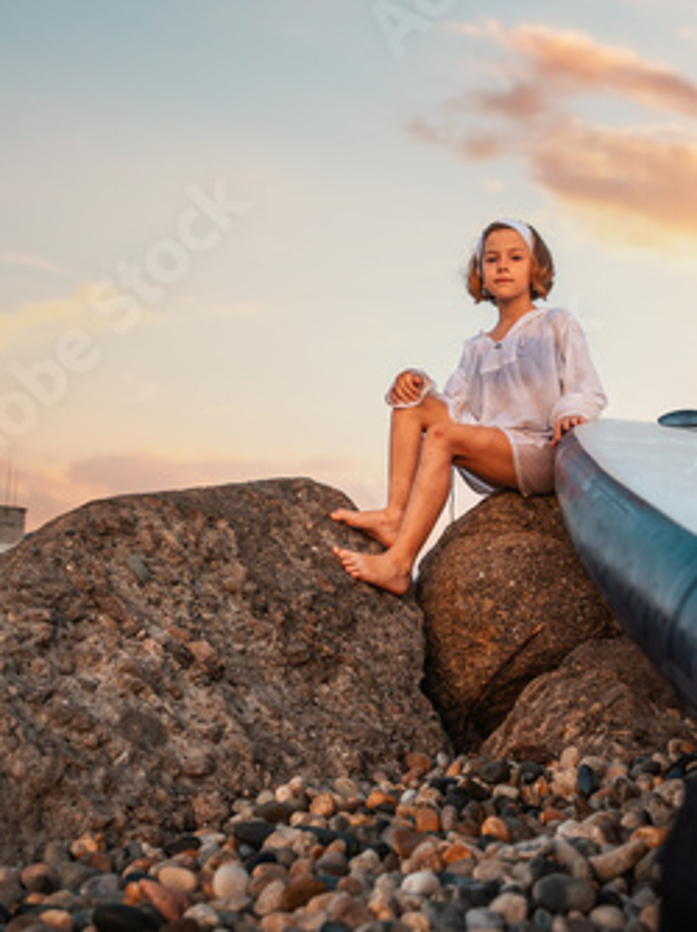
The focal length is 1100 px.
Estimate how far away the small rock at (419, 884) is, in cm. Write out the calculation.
Edge pixels: (400, 883), (440, 883)
True span ≈ 8.5 cm
Span in pixels = 440 − 400 = 40 px
Depth = focal length × true span / span in pixels = 1100 × 8.5 / 40 = 233.8 cm
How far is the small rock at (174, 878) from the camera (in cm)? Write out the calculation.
Edge pixels: (156, 875), (197, 883)
True span ≈ 10.1 cm
Span in pixels = √((197 − 156)² + (883 − 875)²) = 42 px
Depth = focal length × true span / span in pixels = 1100 × 10.1 / 42 = 264.5 cm
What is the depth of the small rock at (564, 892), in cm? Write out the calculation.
Edge pixels: (531, 892), (596, 892)
True span ≈ 13.0 cm
Span in pixels = 596 − 531 = 65 px
Depth = focal length × true span / span in pixels = 1100 × 13.0 / 65 = 220.0 cm
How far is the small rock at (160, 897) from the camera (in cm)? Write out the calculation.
Edge pixels: (141, 879), (182, 917)
True span ≈ 12.6 cm
Span in pixels = √((182 − 141)² + (917 − 879)²) = 56 px
Depth = focal length × true span / span in pixels = 1100 × 12.6 / 56 = 247.5 cm
